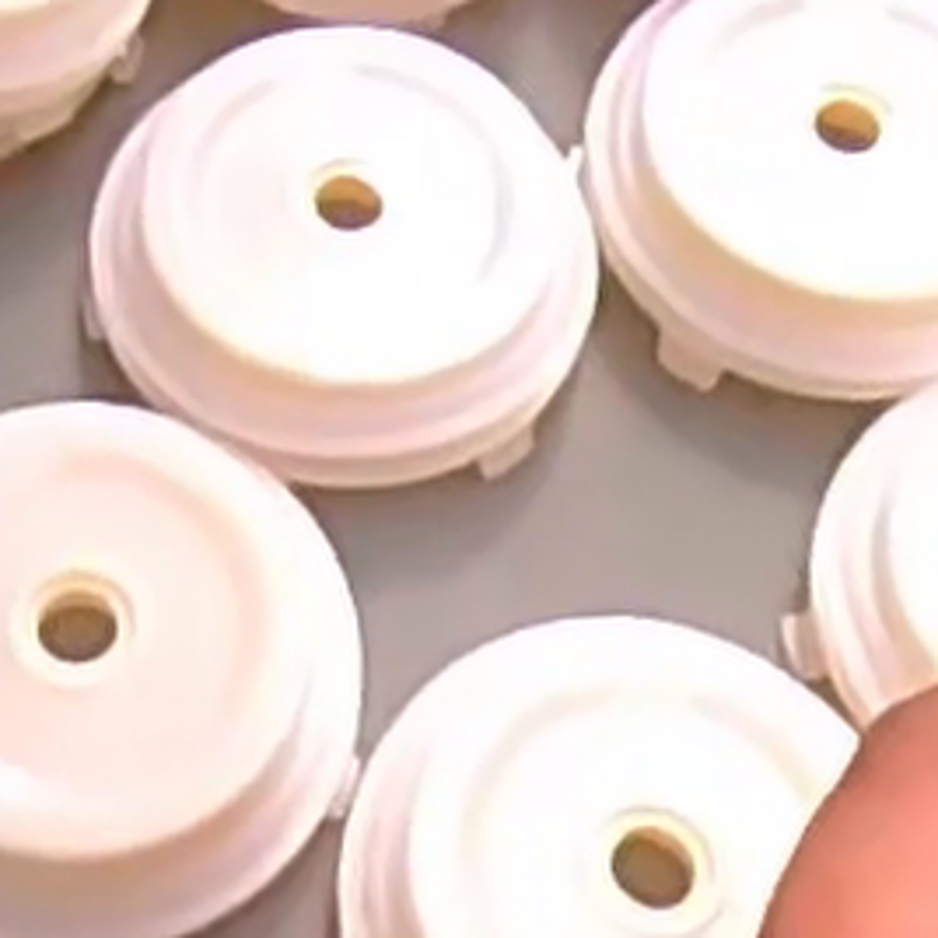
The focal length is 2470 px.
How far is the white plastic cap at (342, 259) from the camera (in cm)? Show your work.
Edges: (87, 256), (598, 256)
Physical size ≈ 6.0 cm
Size in pixels = 598 - 87 = 511 px
Depth = focal length · physical size / size in pixels = 2470 · 6.0 / 511 = 29.0 cm
